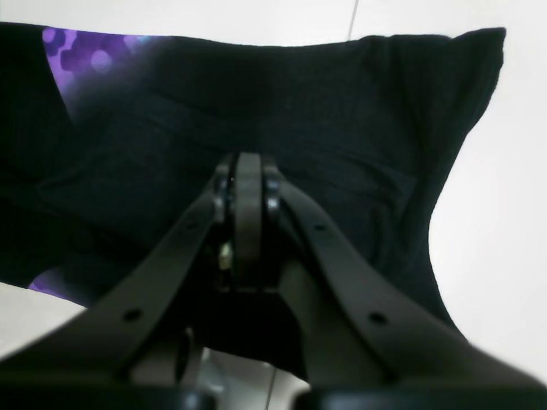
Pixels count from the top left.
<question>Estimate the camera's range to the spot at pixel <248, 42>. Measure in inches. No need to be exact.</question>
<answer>approximately 8 in</answer>
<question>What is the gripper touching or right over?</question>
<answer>The black fabric</answer>
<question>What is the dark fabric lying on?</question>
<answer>The dark fabric is lying on a white surface.</answer>
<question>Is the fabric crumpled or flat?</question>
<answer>Crumpled</answer>
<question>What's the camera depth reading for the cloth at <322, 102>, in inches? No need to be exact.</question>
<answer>approximately 8 in</answer>
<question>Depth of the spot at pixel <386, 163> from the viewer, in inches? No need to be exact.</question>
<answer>approximately 7 in</answer>
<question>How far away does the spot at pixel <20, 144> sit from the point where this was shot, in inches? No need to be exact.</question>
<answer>approximately 8 in</answer>
